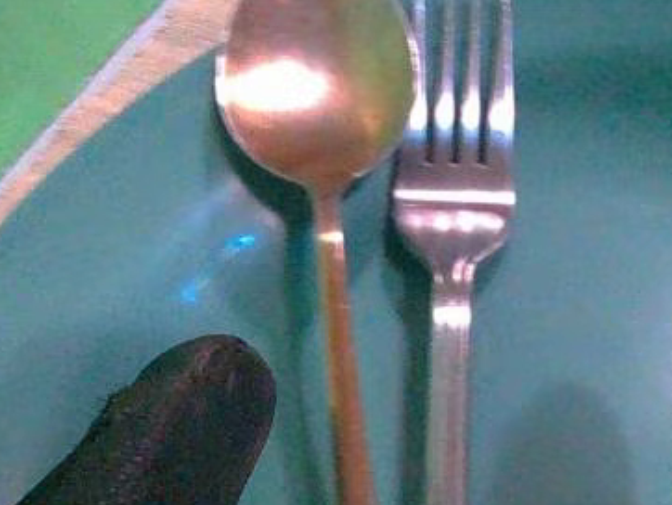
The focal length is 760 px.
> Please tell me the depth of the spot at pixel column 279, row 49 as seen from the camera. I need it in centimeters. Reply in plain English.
The spot at pixel column 279, row 49 sits 14.4cm from the camera.
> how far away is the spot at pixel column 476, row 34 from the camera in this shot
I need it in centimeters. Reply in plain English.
The spot at pixel column 476, row 34 appears at a camera distance of 14.6cm.
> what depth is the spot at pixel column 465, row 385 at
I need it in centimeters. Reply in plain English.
Measured from the camera, the spot at pixel column 465, row 385 is 11.9cm away.
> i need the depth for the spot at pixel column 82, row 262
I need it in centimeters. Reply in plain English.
The distance from the camera to the spot at pixel column 82, row 262 comes out to 14.9cm.
